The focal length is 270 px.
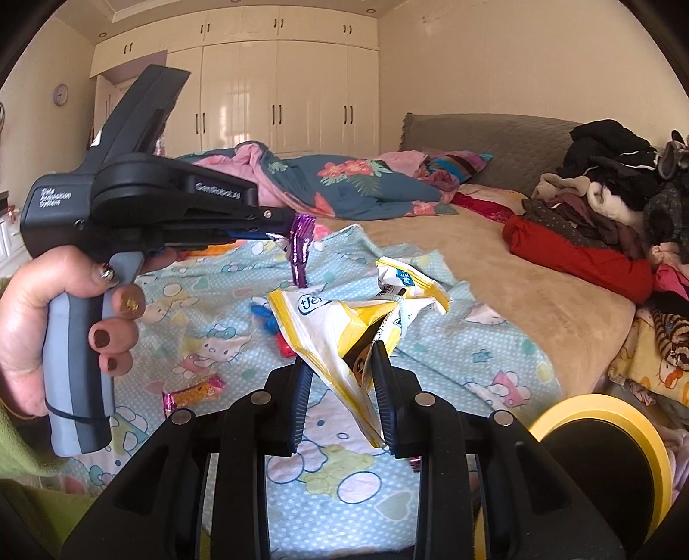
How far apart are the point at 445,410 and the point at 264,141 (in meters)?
2.948

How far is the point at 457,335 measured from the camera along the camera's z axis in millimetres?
312

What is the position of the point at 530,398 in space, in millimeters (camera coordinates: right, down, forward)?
(213, 131, 221)

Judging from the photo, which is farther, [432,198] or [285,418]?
[432,198]

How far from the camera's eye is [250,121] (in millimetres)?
2256

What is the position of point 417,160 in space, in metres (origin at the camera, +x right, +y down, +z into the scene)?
(0.429, -0.696, 1.355)

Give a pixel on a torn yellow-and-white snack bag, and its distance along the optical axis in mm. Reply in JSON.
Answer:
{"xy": [344, 327], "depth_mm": 112}

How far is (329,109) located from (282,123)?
21.87 inches

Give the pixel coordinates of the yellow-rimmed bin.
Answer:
[603,456]

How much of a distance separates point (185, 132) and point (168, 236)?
9.348 feet

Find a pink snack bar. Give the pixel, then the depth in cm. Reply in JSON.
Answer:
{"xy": [193, 390], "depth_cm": 21.7}

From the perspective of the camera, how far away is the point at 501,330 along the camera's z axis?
0.294 meters

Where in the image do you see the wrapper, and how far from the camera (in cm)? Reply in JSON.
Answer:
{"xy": [301, 250], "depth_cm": 18.2}

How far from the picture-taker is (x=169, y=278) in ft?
1.493

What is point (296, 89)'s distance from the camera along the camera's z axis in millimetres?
2259

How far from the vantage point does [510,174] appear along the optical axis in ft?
3.979

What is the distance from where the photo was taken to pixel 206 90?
1.878 m

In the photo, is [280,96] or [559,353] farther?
[280,96]

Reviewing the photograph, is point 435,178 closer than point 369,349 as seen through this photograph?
No

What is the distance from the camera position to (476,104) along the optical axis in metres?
1.491

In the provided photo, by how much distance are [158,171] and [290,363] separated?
0.245 metres
